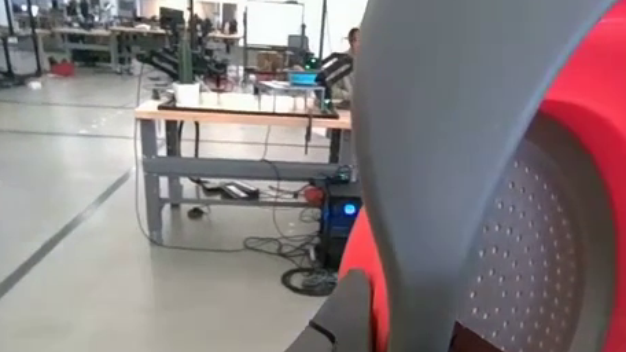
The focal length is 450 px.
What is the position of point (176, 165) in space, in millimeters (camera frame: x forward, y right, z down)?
(3025, -912, -64)

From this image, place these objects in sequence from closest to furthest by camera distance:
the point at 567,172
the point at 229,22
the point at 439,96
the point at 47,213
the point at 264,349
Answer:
the point at 439,96, the point at 567,172, the point at 264,349, the point at 47,213, the point at 229,22

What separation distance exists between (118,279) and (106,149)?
2478 mm

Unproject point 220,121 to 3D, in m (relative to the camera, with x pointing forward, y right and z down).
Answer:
(2.821, -0.573, -0.332)

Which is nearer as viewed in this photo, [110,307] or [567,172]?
[567,172]

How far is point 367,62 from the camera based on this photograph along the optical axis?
65 mm

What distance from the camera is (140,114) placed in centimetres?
282.5

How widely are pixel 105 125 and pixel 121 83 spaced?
863 mm

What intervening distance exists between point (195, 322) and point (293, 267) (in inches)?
32.17

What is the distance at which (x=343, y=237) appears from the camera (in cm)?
296.0

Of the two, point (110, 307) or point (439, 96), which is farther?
point (110, 307)

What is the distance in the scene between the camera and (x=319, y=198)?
311.8cm

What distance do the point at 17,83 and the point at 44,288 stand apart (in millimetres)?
4158

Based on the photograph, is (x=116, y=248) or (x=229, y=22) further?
(x=229, y=22)

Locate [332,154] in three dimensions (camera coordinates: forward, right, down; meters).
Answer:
(3.190, 0.145, -0.146)

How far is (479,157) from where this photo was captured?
0.07 m

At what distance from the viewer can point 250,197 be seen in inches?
133.32

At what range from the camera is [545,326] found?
0.558 ft

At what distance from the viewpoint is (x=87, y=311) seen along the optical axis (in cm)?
225.3

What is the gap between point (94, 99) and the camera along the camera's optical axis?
17.747 feet

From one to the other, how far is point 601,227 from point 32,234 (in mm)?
3408

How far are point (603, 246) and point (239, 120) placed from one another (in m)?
2.74

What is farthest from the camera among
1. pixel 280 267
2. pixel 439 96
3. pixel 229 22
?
pixel 229 22
